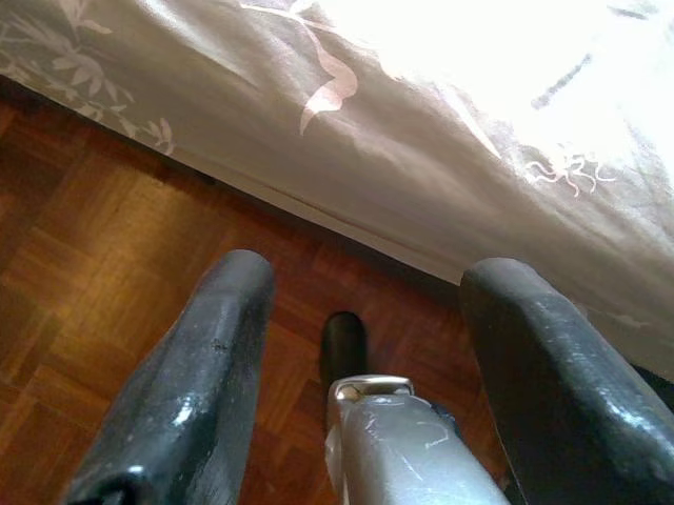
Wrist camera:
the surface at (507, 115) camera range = 26.7 cm
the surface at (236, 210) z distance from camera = 67.0 cm
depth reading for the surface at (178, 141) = 38.0 cm
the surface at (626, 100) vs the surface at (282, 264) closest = the surface at (626, 100)
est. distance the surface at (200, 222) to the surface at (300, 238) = 16.2 cm
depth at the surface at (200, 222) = 66.8 cm
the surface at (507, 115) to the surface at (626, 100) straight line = 7.9 cm
